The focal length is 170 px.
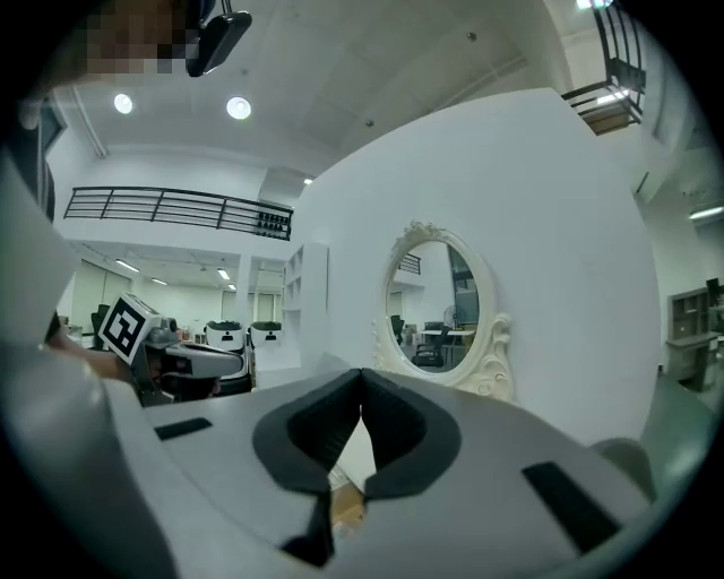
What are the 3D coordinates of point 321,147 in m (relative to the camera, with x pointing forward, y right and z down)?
(4.045, -1.152, -4.013)

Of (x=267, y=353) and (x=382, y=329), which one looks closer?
(x=382, y=329)

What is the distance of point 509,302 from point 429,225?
0.414 m

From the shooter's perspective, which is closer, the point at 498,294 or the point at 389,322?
the point at 498,294

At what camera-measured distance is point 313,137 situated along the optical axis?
3696mm

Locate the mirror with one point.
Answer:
[436, 305]

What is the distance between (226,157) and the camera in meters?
2.962

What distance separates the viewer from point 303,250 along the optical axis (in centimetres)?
155.4

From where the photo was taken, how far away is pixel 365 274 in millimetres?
1077

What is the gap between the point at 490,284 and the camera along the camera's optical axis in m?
0.482

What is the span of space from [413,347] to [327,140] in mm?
5463

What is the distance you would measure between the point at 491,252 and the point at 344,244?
1072 mm

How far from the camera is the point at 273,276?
441.6 centimetres

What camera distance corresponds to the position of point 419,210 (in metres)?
0.765

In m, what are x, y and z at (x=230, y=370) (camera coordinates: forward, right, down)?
(0.182, -0.177, 0.112)

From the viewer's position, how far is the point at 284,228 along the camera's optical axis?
362.9 cm

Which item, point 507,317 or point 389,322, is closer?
point 507,317

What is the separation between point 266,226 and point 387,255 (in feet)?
11.403
